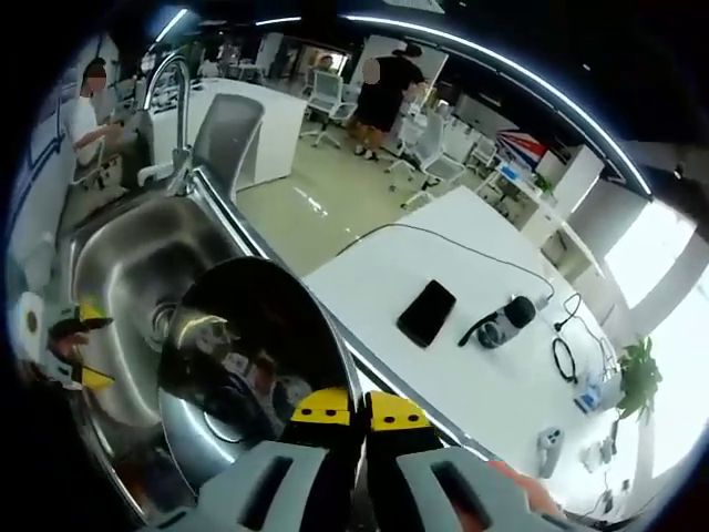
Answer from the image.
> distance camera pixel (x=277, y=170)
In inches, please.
I'd estimate 70.1 in.
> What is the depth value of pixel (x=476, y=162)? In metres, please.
Close to 3.989 m.
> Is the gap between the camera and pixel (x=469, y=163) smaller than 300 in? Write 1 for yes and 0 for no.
1
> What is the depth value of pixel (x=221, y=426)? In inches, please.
About 5.7 in.
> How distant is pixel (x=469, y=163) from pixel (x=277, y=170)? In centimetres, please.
roughly 392.4 cm
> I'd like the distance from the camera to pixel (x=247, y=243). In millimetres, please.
Somewhere near 364 mm.
